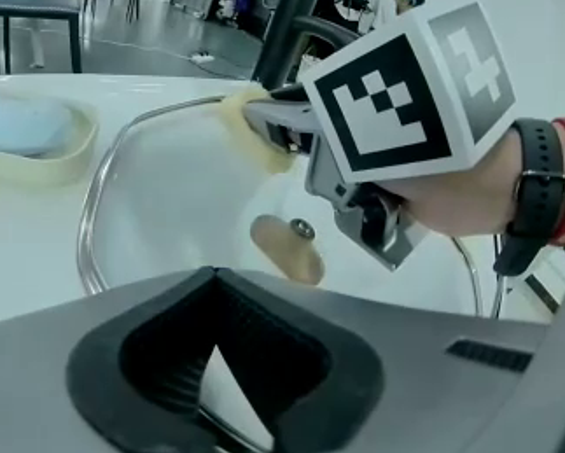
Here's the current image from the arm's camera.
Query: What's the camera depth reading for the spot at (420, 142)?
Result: 103 millimeters
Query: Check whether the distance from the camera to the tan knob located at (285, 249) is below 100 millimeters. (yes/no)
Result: No
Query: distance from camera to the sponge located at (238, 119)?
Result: 229 millimeters
